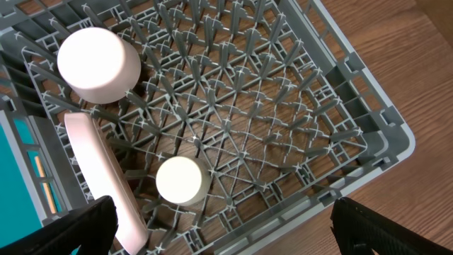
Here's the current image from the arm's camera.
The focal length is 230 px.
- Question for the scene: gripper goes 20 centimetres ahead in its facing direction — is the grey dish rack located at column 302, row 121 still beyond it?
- yes
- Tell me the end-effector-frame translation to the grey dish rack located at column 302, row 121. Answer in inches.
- 5 inches to the right, 3 inches down, 11 inches forward
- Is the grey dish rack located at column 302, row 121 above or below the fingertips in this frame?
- above
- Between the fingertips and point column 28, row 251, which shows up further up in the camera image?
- the fingertips
